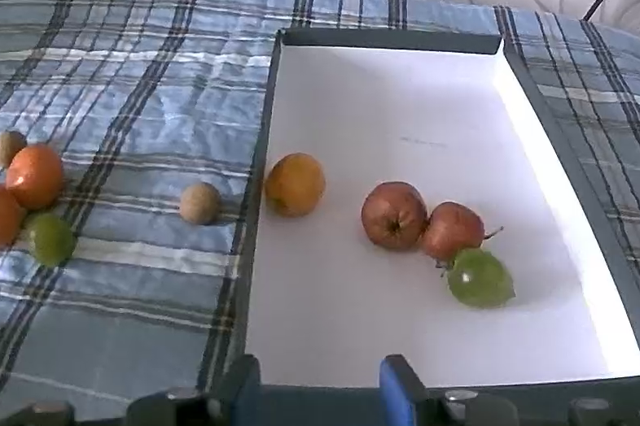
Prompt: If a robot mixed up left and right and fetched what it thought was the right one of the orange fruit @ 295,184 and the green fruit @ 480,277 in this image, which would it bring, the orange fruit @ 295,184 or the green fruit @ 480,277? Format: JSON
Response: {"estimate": "the orange fruit"}

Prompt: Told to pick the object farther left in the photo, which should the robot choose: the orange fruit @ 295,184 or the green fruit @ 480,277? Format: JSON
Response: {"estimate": "the orange fruit"}

